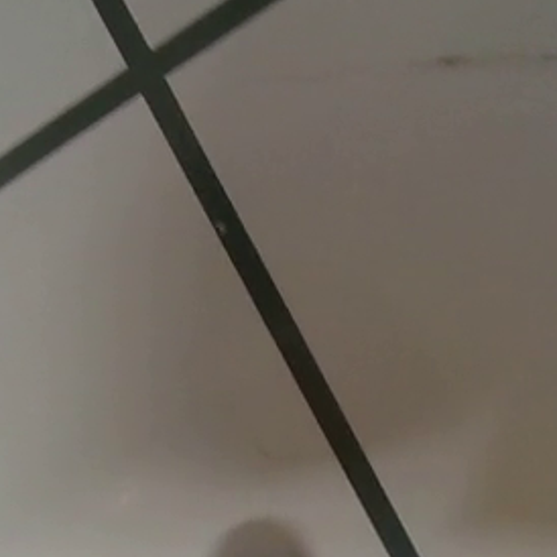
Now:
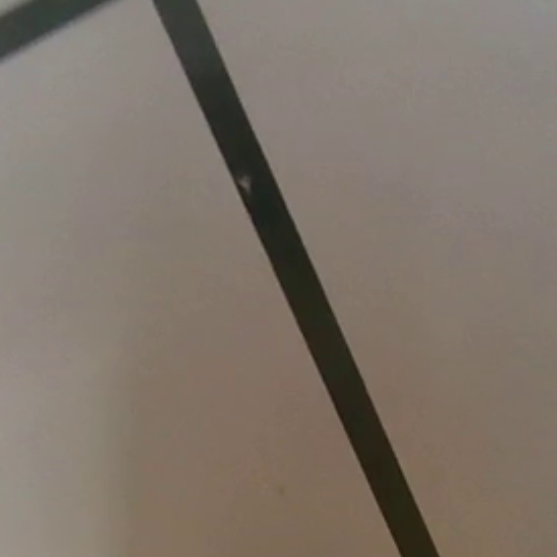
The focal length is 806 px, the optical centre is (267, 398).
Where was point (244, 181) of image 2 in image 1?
[221, 227]
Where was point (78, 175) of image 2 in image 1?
[104, 233]
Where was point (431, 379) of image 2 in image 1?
[371, 366]
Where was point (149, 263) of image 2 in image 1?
[157, 292]
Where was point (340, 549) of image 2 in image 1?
[315, 505]
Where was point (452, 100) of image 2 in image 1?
[364, 155]
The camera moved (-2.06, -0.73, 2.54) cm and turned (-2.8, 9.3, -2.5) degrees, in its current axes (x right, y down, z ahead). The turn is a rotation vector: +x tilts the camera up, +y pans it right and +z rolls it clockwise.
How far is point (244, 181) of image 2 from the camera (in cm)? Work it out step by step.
In image 1: (221, 227)
Lens distortion: small
With the camera's turn undone = (221, 227) rotated by (2.8, -9.3, 2.5) degrees = (95, 176)
Shift in x = 95 - 244 = -149 px
Pixels from centre = 95 - 267 = -172 px
Depth = (focal length * move right - pixels from centre * move ahead) / shift = (806 * (-2.06) - (-172) * 2.54) / (-149) = (-1660.36 - (-436.88)) / (-149) = -1223.48 / (-149) = 8.2 cm
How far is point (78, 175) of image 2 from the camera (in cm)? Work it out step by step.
In image 1: (104, 233)
Lens distortion: small
With the camera's turn undone = (104, 233) rotated by (2.8, -9.3, 2.5) degrees = (-32, 172)
Shift in x = -32 - 78 = -110 px
Pixels from centre = -32 - 267 = -299 px
Depth = (focal length * move right - pixels from centre * move ahead) / shift = (806 * (-2.06) - (-299) * 2.54) / (-110) = (-1660.36 - (-759.46)) / (-110) = -900.9 / (-110) = 8.2 cm
